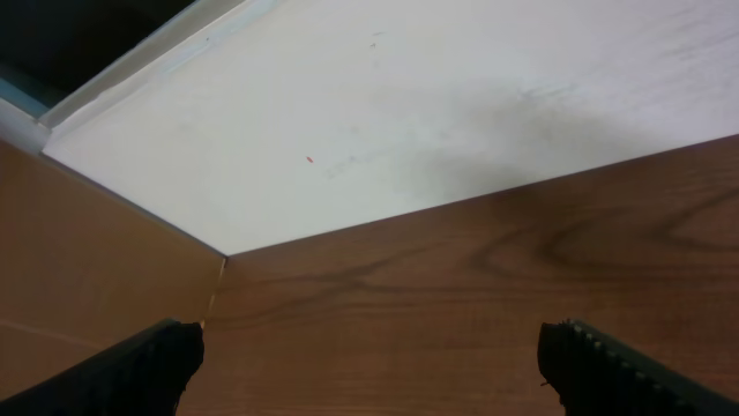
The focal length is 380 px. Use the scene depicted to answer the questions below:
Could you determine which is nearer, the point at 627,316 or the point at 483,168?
the point at 627,316

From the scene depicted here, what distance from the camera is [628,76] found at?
364 millimetres

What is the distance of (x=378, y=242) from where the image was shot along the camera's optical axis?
59.3 cm

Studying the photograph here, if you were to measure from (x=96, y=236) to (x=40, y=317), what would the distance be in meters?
0.13

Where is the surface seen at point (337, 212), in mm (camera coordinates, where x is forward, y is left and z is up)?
(608, 56, -6)

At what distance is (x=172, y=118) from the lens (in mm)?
467

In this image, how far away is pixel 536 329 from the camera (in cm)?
40.9

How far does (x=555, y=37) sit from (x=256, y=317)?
0.59m

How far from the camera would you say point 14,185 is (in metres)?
0.51

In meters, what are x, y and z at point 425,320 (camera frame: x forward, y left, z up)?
(0.483, -0.068, -0.144)

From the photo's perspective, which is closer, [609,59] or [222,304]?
[609,59]

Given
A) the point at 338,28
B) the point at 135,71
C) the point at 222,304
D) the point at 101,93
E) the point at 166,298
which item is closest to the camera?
the point at 338,28

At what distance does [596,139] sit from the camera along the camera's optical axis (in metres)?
0.43

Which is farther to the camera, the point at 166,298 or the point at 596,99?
the point at 166,298

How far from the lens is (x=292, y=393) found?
1.726ft

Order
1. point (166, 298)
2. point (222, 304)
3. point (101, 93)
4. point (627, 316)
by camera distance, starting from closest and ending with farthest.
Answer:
point (627, 316) < point (101, 93) < point (166, 298) < point (222, 304)

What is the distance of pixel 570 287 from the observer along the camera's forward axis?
0.41m

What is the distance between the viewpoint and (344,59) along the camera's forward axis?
0.38 meters

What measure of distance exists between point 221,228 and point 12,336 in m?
0.31

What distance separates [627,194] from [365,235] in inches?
14.31

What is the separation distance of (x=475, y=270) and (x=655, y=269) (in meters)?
0.19

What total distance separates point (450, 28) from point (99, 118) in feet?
1.48

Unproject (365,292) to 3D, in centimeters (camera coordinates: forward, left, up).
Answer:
(55.5, 1.0, -12.4)
